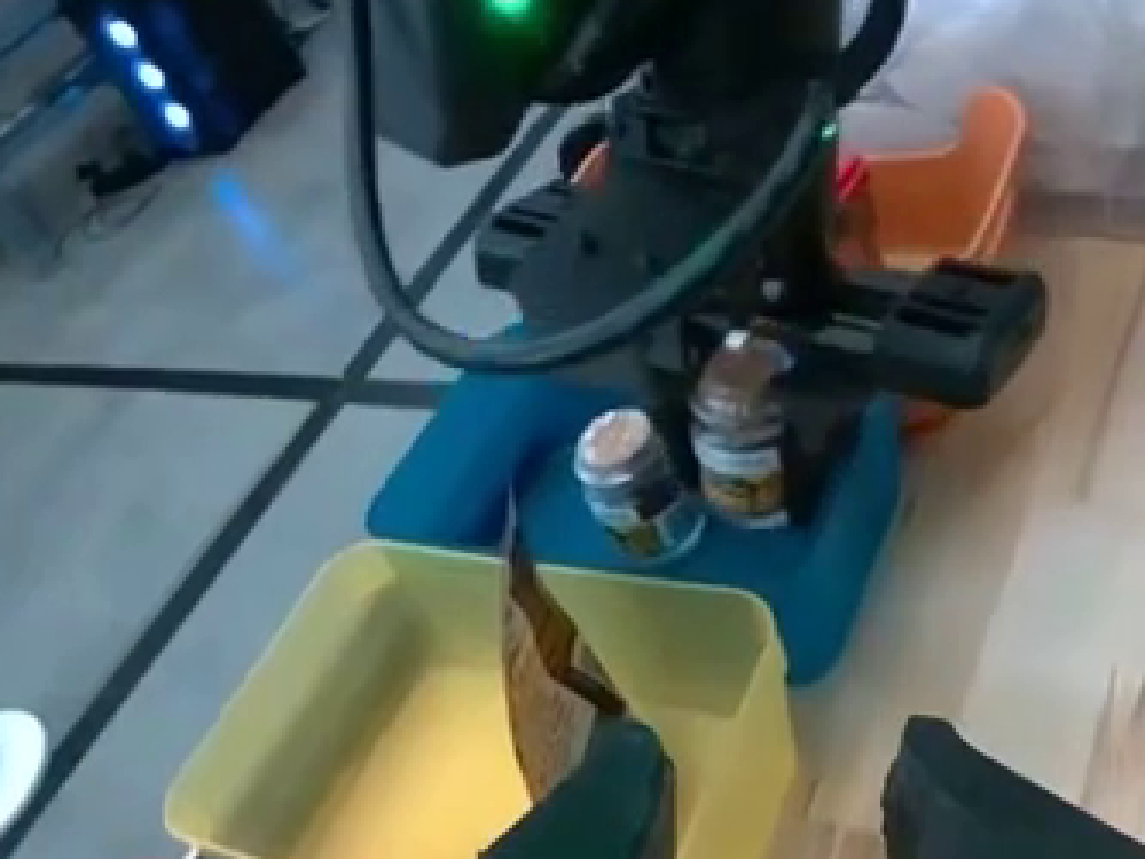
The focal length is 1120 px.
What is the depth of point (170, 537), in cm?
229.5
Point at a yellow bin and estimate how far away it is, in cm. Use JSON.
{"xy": [352, 781], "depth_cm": 44.8}
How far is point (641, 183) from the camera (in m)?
0.318
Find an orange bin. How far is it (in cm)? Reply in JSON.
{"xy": [930, 197], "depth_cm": 52.5}
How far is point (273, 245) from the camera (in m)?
3.078
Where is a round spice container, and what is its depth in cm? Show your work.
Pixel: (641, 503)
Edge pixels: (595, 418), (671, 556)
Apparent span = sqrt((671 - 595)^2 + (556 - 418)^2) = 158 px
True span: about 6.6 cm
Distance = focal length * true span / apparent span = 1120 * 6.6 / 158 = 46.8 cm
